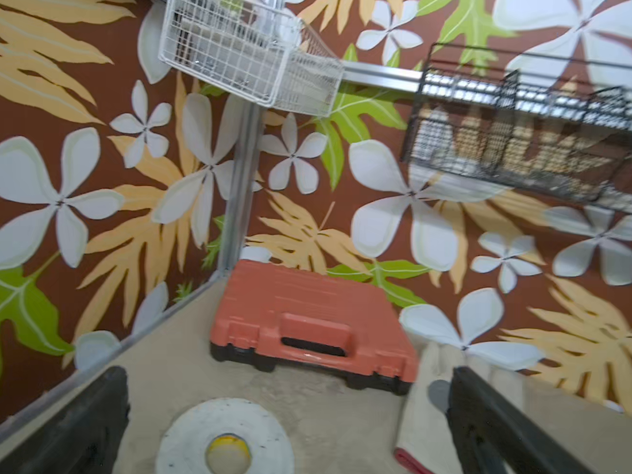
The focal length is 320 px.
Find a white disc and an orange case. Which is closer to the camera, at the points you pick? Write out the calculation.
White disc: at (226, 448), depth ~ 30.0 cm
Orange case: at (308, 334), depth ~ 42.4 cm
Depths: 30.0 < 42.4
Closer to the camera: white disc
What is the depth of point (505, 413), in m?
0.075
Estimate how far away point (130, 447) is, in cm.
29.1
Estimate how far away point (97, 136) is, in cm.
33.6
